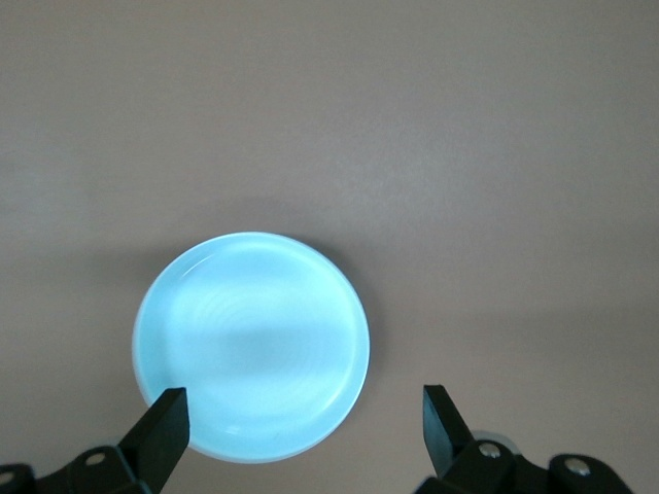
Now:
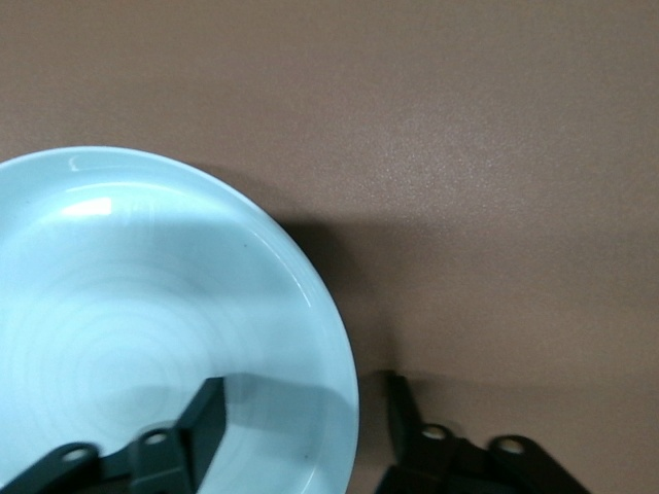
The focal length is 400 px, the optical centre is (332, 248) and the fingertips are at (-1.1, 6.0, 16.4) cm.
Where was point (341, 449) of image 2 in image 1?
[364, 360]
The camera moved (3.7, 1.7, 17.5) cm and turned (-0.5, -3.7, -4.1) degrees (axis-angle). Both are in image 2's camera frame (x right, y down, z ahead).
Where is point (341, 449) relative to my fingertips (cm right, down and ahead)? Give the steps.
In image 1: (364, 360)
Lens distortion: small
Corrected for the turn = (364, 360) rotated by (0.5, 3.7, 4.1) degrees = (382, 360)
Disparity in y = 360 − 449 = -89 px
Pixels from centre = 360 − 248 = 112 px
Depth = (focal length × move down − pixels from centre × move ahead) / disparity = (400 × 1.7 − 112 × 17.5) / (-89) = (680 − 1960) / (-89) = -1280 / (-89) = 14.4 cm
Right of the camera = (x − centre x) × depth / focal length = (341 − 332) × 14.4 / 400 = 0.3 cm
Down from the camera = (y − centre y) × depth / focal length = (449 − 248) × 14.4 / 400 = 7.2 cm
From the fingertips = (right, down, depth) − fingertips = (0.3, 7.2, 14.4) − (-1.1, 6.0, 16.4) = (1.4, 1.2, -2.0) cm
Between the fingers? maybe
